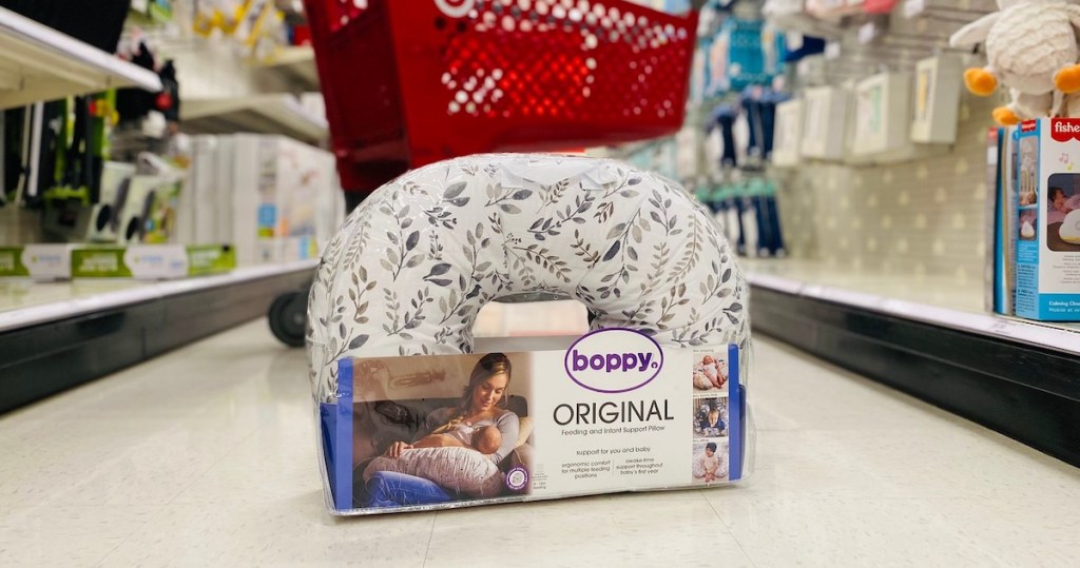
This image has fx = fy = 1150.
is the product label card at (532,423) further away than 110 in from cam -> No
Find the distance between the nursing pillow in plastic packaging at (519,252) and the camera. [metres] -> I'd say 1.363 m.
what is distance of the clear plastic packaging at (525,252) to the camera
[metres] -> About 1.362 m from the camera.
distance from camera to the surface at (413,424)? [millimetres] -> 1300 mm from the camera.
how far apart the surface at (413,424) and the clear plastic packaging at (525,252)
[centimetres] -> About 24.0 cm apart.
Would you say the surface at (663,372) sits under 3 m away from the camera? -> Yes
